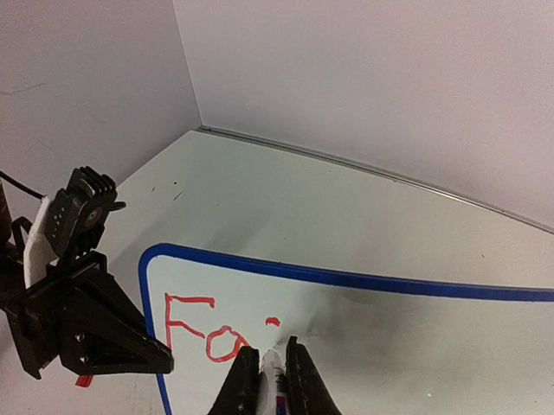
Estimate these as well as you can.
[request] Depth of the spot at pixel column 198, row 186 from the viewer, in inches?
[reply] 20.4
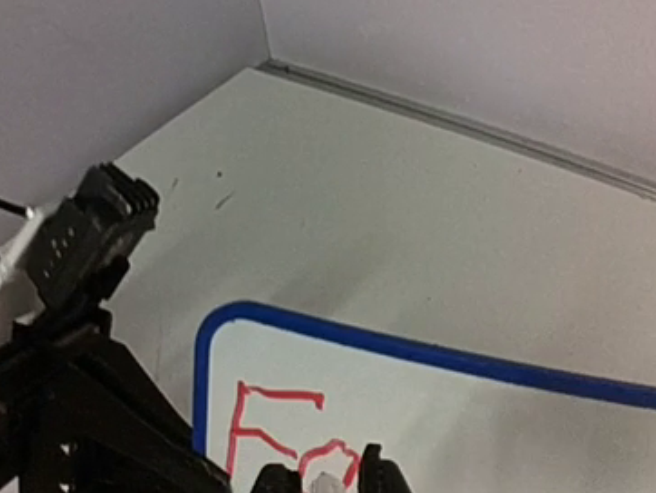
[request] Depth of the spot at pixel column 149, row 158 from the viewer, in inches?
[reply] 24.7
